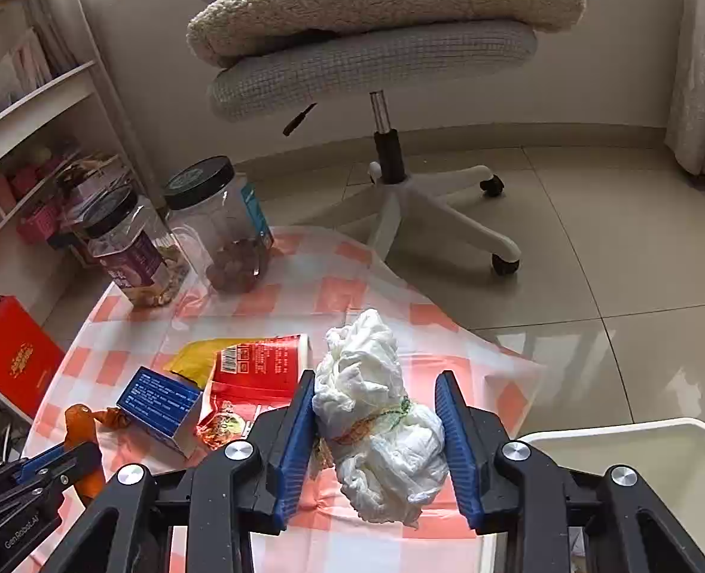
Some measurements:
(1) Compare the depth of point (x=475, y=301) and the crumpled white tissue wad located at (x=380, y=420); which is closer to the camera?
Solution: crumpled white tissue wad located at (x=380, y=420)
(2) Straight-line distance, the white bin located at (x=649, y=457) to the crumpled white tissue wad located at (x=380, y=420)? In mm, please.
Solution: 310
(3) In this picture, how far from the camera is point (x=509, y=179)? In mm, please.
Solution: 986
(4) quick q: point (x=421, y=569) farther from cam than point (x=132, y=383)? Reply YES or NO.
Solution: NO.
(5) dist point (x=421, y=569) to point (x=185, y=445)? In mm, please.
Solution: 239
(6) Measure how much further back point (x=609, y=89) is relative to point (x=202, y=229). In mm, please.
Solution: 476
